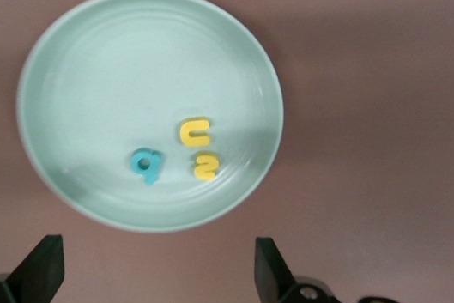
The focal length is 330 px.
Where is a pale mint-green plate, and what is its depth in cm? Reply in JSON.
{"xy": [136, 62], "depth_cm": 25.3}
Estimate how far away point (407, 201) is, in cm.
31.0
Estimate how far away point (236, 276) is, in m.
0.349
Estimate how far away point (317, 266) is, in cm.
34.3
